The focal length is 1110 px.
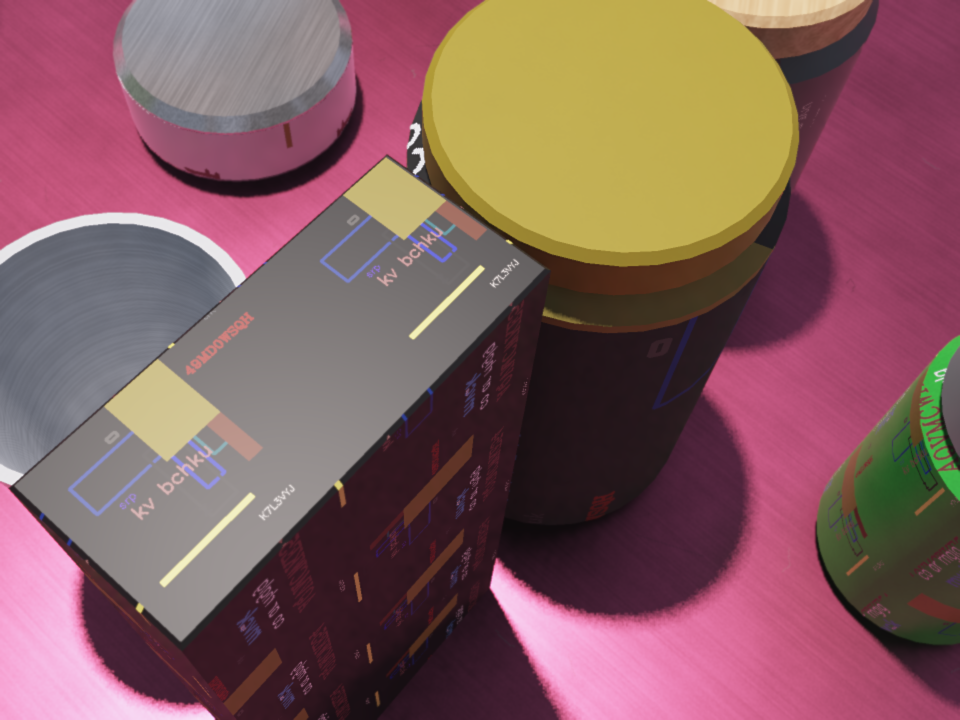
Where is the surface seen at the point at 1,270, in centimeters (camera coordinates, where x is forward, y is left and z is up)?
(26.4, 11.4, 2.1)

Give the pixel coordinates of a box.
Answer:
[313, 460]

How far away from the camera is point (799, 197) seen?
1.366 feet

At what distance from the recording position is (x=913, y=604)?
312 millimetres

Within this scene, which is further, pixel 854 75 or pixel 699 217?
pixel 854 75

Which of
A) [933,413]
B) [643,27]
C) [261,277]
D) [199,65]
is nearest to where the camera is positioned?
[261,277]

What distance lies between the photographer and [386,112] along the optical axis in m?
0.426

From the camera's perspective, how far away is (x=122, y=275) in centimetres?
28.6

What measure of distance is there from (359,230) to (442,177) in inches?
2.06

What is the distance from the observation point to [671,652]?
333mm

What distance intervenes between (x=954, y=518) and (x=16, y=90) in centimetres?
36.0

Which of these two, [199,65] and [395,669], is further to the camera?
[199,65]

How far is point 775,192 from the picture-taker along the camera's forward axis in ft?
0.753

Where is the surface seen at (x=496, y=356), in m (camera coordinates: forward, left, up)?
(0.187, -0.003, 0.001)

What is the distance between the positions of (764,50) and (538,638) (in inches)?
7.16

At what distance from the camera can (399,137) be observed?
42.1 cm

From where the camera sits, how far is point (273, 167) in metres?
0.400

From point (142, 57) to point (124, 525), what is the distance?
273 millimetres

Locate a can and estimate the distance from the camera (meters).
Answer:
(237,82), 0.384 meters
